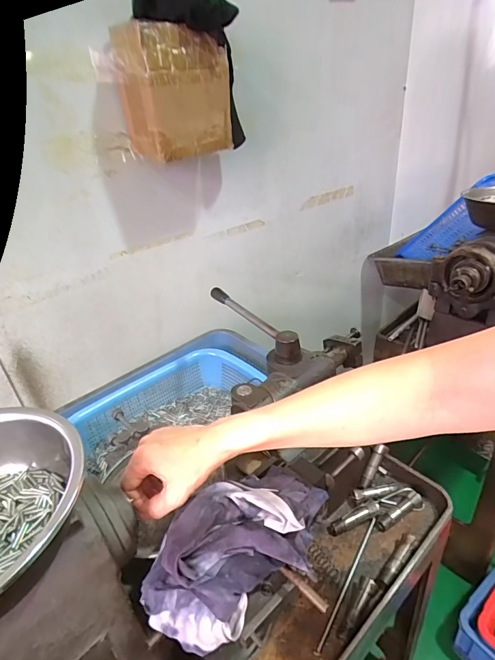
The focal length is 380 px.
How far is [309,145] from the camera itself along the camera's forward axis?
3.462 ft

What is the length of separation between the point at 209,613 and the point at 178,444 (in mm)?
136

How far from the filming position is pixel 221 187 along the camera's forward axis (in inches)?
32.91

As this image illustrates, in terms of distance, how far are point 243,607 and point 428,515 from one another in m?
0.39

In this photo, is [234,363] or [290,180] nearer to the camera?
[234,363]

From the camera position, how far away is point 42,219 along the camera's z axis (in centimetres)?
63.0

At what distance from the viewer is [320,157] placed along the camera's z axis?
3.680ft

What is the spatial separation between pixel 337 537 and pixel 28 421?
0.46 metres

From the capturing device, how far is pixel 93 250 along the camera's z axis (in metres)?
0.70

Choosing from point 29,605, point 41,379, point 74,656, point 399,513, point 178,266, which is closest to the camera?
point 29,605

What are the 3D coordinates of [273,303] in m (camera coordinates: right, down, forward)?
(0.071, -0.071, 1.039)

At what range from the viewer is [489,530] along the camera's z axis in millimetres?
1002

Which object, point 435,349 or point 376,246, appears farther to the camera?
point 376,246

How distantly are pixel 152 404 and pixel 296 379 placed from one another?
0.37m

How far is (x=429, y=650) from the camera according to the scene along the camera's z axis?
95.3 cm

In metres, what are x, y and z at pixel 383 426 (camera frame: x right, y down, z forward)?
(0.117, 0.083, 0.329)

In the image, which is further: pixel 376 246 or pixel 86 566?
pixel 376 246

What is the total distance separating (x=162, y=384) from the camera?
74.9cm

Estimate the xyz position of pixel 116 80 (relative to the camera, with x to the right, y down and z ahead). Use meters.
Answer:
(-0.205, -0.391, 0.600)

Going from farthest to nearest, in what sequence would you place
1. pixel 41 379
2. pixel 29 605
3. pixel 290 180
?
pixel 290 180 > pixel 41 379 > pixel 29 605

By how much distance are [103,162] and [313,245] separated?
601 mm

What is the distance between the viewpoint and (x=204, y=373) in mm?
812

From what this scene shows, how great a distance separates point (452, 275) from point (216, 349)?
0.47 metres
